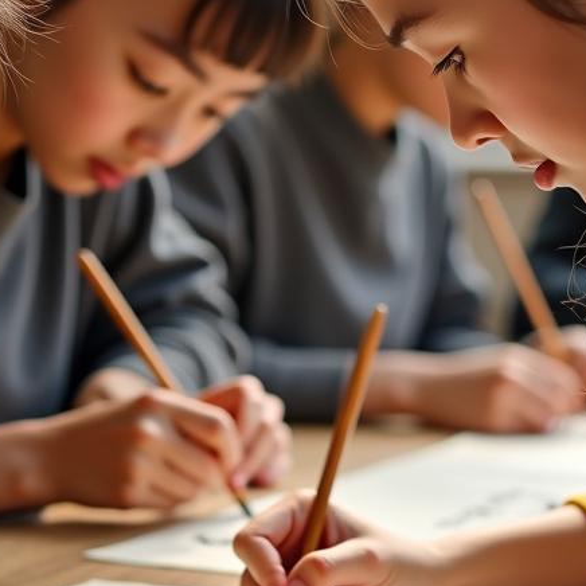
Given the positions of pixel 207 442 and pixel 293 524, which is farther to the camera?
pixel 207 442

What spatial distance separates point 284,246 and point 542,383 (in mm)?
380

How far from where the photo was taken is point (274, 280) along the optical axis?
1.76 m

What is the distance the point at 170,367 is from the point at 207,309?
0.15 m

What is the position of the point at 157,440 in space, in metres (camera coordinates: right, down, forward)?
(-0.09, 0.09, 1.08)

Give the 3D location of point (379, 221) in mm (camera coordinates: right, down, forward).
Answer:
(92, -77, 1808)

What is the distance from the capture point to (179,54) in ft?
3.82

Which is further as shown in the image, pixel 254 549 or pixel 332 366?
pixel 332 366

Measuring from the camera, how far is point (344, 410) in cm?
94

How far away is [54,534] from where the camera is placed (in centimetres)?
104

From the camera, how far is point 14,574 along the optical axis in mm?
929

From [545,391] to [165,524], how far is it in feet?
1.67

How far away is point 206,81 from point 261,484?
29 centimetres

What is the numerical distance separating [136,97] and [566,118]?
0.54 m

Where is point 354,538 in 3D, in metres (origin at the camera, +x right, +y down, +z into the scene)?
(0.03, 0.13, 0.88)

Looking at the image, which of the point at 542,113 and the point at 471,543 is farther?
the point at 471,543

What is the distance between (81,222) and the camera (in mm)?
1385

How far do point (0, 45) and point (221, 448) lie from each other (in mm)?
312

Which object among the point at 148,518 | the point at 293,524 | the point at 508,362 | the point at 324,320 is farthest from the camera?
the point at 324,320

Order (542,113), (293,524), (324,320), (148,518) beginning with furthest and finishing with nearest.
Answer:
(324,320) > (148,518) > (293,524) > (542,113)

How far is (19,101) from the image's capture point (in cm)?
123

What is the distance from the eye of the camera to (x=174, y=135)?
1219 millimetres

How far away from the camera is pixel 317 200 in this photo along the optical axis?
1.79 metres
